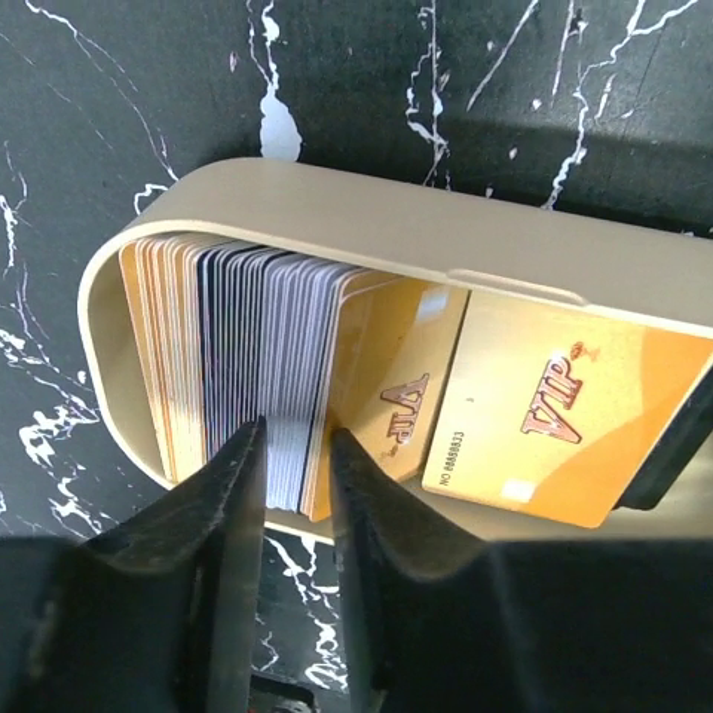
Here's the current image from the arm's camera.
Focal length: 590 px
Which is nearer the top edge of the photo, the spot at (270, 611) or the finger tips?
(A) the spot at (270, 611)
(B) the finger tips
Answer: (B)
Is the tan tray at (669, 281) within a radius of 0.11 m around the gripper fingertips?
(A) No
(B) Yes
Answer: (B)
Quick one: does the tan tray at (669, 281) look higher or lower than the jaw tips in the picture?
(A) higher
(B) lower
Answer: (A)
